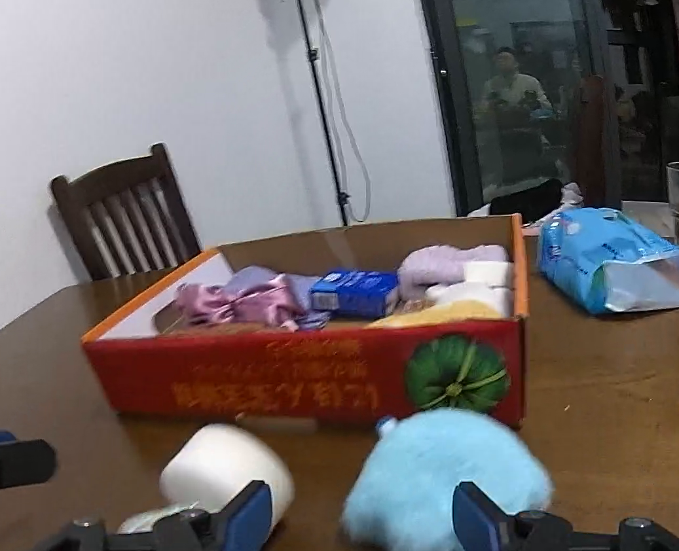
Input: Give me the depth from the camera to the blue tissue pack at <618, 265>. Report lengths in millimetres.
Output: Roughly 342 mm.
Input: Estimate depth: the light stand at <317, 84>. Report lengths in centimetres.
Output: Roughly 167.9 cm.
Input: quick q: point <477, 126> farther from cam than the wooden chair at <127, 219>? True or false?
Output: True.
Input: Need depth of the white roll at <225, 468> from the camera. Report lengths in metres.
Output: Roughly 0.199 m.
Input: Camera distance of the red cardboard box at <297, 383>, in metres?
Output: Roughly 0.290 m.
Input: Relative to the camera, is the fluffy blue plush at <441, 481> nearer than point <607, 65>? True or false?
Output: True.
